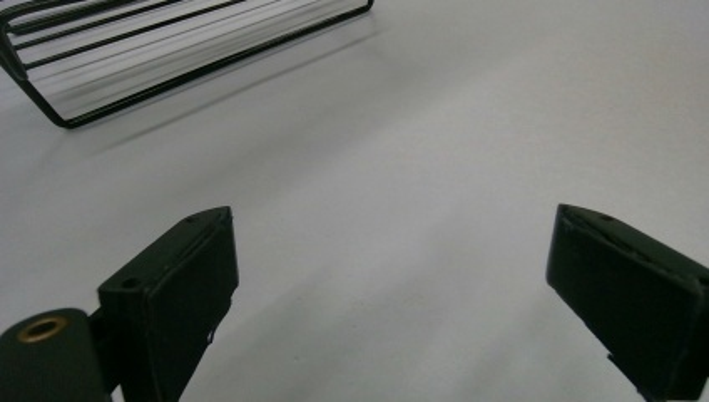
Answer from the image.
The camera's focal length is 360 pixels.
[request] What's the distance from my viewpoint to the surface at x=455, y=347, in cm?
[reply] 11.9 cm
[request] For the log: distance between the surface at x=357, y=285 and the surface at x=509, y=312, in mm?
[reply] 54 mm
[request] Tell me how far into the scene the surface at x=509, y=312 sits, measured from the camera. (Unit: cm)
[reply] 12.7 cm
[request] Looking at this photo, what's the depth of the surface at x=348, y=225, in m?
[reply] 0.146 m
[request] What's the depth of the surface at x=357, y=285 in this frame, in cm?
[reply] 13.1 cm
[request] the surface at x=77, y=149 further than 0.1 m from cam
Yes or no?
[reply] yes
